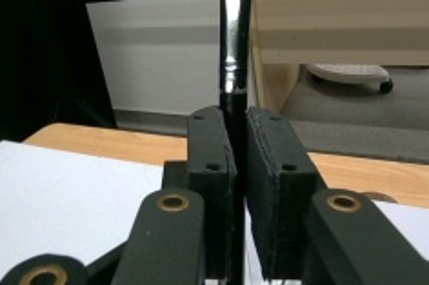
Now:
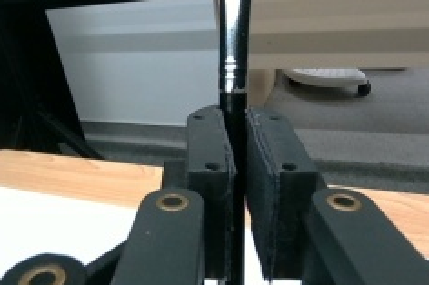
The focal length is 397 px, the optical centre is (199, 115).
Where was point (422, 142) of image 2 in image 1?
out of view
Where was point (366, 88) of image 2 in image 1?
[388, 85]
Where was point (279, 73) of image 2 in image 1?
[302, 68]
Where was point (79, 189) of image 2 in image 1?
[126, 155]
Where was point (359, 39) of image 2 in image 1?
[381, 36]
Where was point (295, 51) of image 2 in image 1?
[319, 47]
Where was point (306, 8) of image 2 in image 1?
[331, 5]
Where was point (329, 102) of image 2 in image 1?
[352, 98]
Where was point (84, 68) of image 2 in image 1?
[117, 58]
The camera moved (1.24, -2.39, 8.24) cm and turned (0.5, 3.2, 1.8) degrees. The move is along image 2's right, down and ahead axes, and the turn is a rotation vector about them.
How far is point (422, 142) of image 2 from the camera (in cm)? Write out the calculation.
Match in image 1: out of view, so can't triangulate
Depth by eye ≈ 142.1 cm
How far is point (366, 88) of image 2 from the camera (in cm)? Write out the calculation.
Match in image 1: (388, 85)
Lens distortion: small
Corrected for the turn = (388, 85) rotated by (-0.5, -3.2, -1.8) degrees = (360, 84)
Disparity in x = 360 − 366 = -6 px, too small to triangulate
Depth by eye ≈ 176.4 cm
